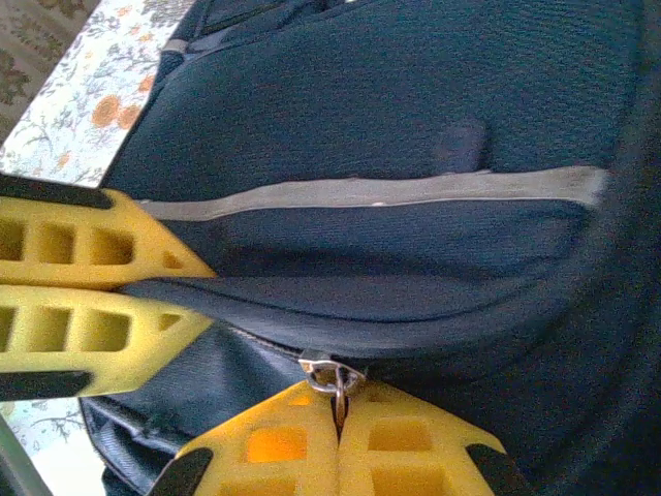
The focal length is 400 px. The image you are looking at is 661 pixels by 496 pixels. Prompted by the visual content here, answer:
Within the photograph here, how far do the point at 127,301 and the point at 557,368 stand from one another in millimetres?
106

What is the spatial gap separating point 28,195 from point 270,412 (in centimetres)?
7.7

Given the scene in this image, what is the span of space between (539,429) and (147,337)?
0.324 feet

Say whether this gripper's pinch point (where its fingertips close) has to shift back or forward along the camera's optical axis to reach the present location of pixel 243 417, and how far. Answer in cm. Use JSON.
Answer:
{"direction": "back", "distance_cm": 2.1}

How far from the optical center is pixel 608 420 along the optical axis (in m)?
0.095

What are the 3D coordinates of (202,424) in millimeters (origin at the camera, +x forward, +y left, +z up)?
(117, 38, -51)

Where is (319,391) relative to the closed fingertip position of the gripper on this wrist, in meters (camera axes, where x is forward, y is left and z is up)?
(-0.012, 0.004, 0.007)

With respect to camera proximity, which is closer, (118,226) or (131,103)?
(118,226)

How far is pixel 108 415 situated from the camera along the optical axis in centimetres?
12.6

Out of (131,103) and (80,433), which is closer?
(80,433)

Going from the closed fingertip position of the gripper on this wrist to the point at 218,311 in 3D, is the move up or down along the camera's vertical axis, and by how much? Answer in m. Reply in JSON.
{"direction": "up", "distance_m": 0.021}

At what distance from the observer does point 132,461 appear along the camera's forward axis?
0.442ft

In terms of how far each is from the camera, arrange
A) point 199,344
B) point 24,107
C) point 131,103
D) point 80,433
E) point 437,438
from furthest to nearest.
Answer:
1. point 24,107
2. point 131,103
3. point 80,433
4. point 199,344
5. point 437,438

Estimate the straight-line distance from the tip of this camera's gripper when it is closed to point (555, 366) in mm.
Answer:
54

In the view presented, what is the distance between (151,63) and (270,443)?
443 millimetres

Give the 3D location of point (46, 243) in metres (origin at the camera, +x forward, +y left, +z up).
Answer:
(0.095, 0.068, 0.001)

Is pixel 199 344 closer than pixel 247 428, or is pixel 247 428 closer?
pixel 247 428

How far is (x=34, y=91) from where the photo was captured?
0.535 meters

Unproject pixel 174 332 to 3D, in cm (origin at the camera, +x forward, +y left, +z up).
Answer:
(10.4, 4.1, -2.2)

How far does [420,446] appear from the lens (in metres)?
0.070

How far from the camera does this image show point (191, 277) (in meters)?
0.105

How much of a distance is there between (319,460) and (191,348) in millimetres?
68

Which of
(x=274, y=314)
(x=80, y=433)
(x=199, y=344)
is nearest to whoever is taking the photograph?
(x=274, y=314)

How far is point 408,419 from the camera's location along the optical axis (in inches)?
2.82

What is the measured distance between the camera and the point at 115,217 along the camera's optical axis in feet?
0.343

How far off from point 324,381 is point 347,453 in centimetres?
2.8

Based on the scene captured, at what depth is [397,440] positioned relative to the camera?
0.072 metres
